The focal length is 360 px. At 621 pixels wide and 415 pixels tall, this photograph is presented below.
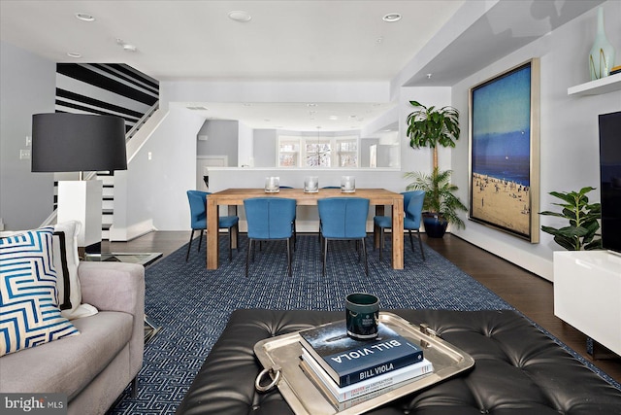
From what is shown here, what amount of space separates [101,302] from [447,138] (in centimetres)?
517

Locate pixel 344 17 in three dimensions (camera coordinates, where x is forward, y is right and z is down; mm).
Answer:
(3541, 340, -1879)

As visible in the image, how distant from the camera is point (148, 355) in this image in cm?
206

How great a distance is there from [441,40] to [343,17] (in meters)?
1.15

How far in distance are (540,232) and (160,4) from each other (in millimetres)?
4233

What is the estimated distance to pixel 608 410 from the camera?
868mm

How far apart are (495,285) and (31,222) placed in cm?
548

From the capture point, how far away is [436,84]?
218 inches

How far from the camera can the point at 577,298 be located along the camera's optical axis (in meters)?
2.09

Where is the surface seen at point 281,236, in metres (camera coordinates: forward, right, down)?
(3.62, -0.29, 0.29)

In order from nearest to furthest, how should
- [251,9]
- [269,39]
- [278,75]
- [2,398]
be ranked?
1. [2,398]
2. [251,9]
3. [269,39]
4. [278,75]

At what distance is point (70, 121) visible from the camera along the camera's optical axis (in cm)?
204

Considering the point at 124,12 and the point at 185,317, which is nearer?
the point at 185,317

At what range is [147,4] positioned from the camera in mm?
3275

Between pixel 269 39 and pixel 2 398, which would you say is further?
pixel 269 39

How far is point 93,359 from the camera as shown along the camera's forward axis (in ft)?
4.07

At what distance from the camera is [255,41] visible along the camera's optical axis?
4203 millimetres

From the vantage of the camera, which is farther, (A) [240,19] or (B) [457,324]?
(A) [240,19]

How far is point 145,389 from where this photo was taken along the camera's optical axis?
173 cm

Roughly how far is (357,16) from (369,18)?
0.14 metres

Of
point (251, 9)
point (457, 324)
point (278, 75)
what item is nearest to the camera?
point (457, 324)

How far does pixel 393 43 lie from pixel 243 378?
13.9 feet

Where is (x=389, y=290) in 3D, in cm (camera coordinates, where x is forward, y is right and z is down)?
(315, 69, 72)
